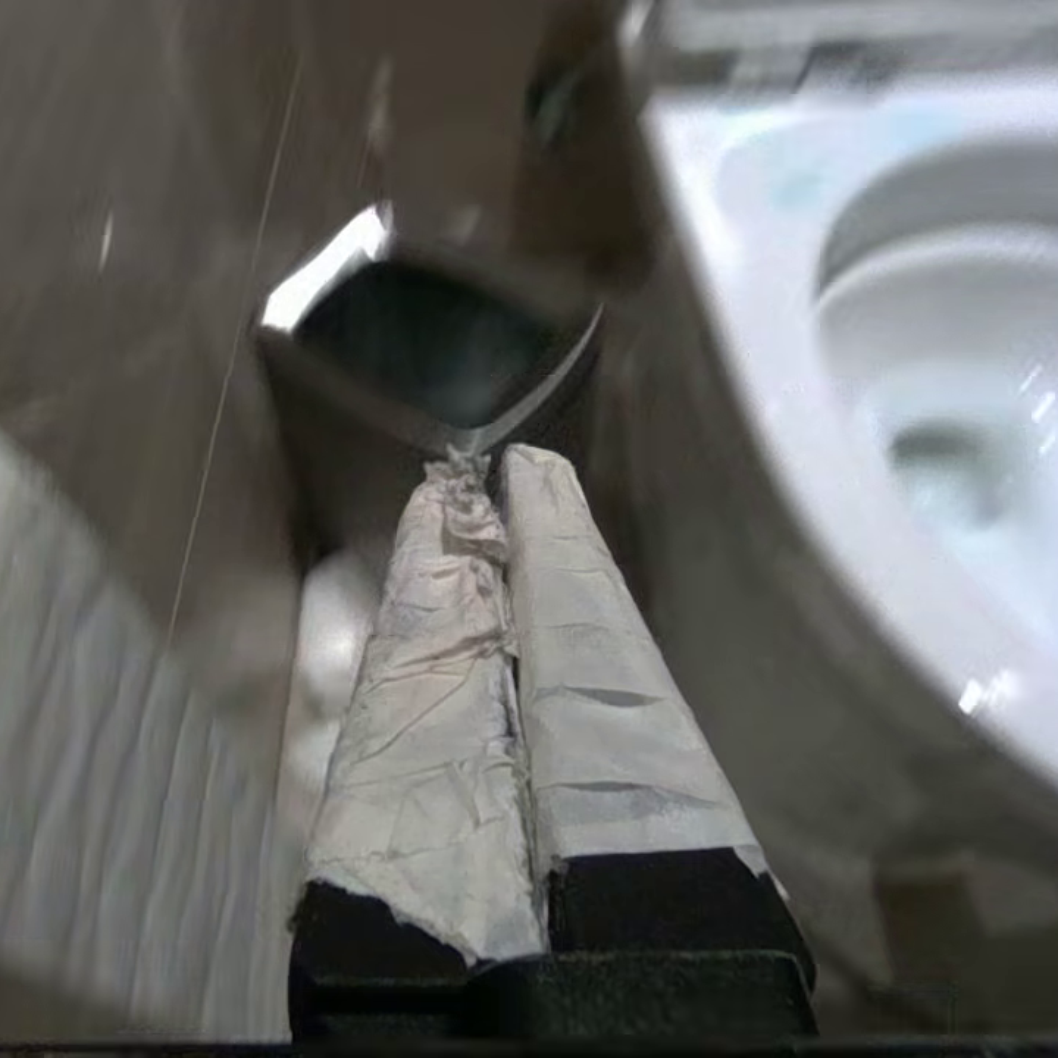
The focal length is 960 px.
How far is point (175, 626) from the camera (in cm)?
57.6
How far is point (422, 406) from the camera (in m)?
0.630
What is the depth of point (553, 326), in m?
0.670
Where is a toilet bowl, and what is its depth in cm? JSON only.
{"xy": [426, 350], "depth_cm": 77.2}
